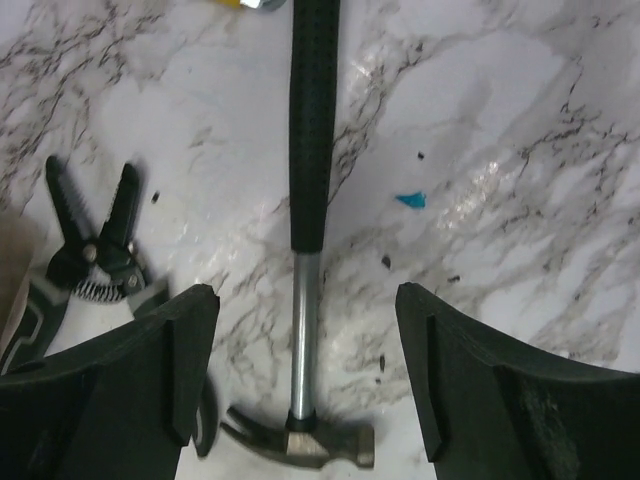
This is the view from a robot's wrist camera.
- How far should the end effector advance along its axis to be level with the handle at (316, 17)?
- 0.089 meters
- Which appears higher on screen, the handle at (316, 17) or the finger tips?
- the handle at (316, 17)
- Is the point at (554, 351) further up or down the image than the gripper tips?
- down
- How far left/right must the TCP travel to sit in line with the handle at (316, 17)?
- 0.004 meters to the right
